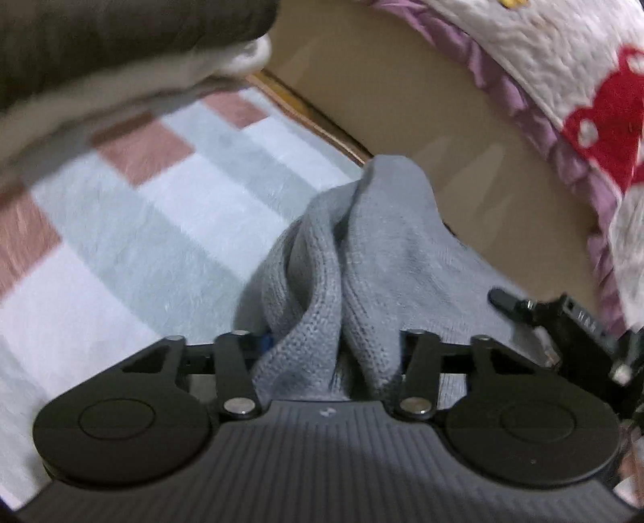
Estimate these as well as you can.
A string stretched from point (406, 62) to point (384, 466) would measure 415 mm.
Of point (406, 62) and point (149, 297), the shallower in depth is point (149, 297).
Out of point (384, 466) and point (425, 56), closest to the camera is point (384, 466).
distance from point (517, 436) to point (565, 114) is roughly 424 mm
